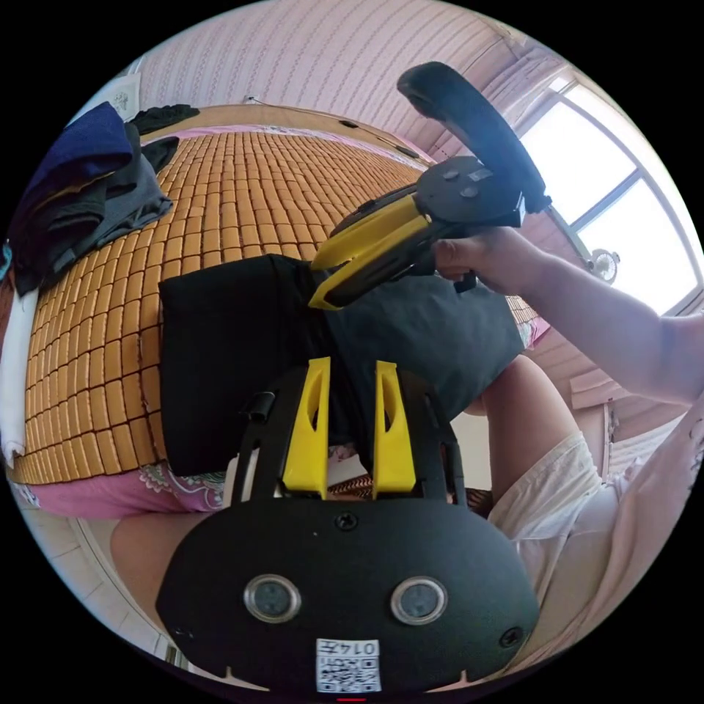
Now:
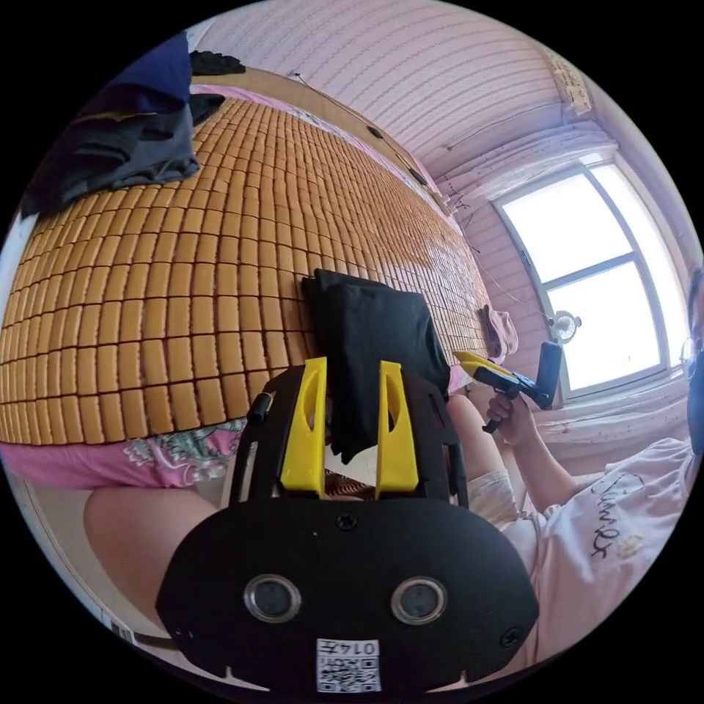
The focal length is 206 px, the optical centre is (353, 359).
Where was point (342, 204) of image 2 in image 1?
[329, 192]
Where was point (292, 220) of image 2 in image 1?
[275, 218]
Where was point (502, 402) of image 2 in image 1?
moved
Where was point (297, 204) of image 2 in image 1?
[278, 203]
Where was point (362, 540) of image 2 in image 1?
on the gripper
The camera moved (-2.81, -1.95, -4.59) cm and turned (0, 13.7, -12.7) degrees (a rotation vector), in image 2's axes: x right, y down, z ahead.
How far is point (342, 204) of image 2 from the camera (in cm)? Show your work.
Match in image 1: (329, 192)
Lens distortion: too large to triangulate
Depth by eye ≈ 37.0 cm
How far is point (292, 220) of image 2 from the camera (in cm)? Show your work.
Match in image 1: (275, 218)
Lens distortion: too large to triangulate
Depth by eye ≈ 26.7 cm
